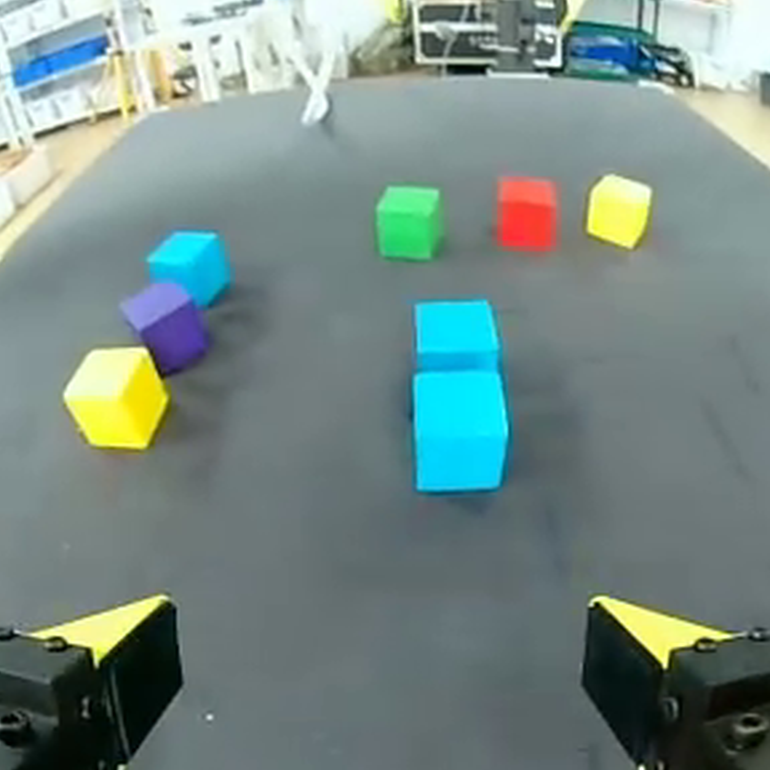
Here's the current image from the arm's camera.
Starting at the yellow cube near <113, 394> and applying the offset to the blue cube near <458, 402> twice, on which side of the blue cube near <458, 402> do you land, left or right?
right

For a vector drawn from the blue cube near <458, 402> to the yellow cube near <113, 394> in image coordinates, does its horizontal component point left or right?
left

